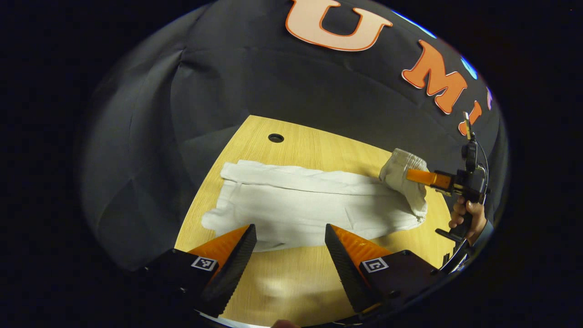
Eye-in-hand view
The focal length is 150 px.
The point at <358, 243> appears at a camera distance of 3.8 inches.
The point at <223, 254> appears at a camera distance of 3.1 inches.
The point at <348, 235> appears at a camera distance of 4.4 inches.
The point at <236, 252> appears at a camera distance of 3.4 inches.
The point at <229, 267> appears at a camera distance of 2.6 inches.
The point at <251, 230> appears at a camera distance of 5.0 inches.
